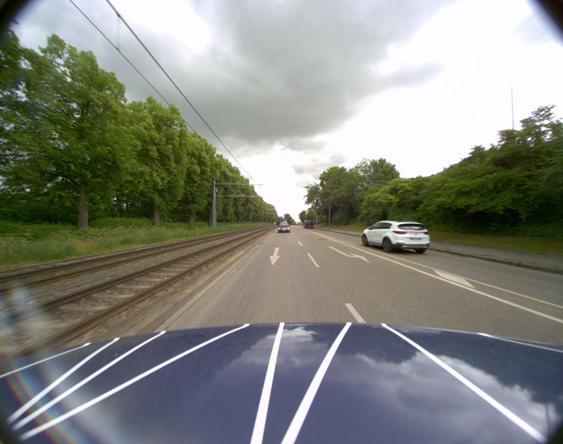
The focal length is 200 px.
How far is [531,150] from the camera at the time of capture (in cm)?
1076

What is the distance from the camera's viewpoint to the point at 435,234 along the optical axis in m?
7.90

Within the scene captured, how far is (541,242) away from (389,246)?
700 centimetres

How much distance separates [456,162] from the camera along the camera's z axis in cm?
1413

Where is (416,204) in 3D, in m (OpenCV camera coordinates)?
(12.88, -1.87, 19.00)

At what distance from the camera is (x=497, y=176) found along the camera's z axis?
10.4 metres

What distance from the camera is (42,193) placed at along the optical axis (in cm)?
1322

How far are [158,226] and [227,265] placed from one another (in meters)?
16.9

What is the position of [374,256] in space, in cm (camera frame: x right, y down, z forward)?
(417, 148, 898)

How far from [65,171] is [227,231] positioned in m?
21.8

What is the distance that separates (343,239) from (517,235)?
33.2 ft

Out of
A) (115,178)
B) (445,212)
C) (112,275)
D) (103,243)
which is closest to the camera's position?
(112,275)

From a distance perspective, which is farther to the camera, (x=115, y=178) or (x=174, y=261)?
(x=115, y=178)

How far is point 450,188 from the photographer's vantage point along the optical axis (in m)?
13.8

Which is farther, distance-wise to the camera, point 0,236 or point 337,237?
point 337,237

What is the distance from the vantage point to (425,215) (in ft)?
58.8

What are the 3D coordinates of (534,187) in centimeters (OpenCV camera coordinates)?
(1238, -182, 972)

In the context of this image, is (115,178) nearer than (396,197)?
Yes

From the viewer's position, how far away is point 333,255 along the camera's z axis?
9.33 meters

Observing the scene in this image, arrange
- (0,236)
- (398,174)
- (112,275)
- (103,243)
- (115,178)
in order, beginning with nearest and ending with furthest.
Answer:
(112,275) → (0,236) → (103,243) → (115,178) → (398,174)

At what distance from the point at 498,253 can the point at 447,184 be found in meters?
4.86

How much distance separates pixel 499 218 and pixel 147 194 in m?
26.2

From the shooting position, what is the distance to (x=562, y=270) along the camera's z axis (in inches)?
242
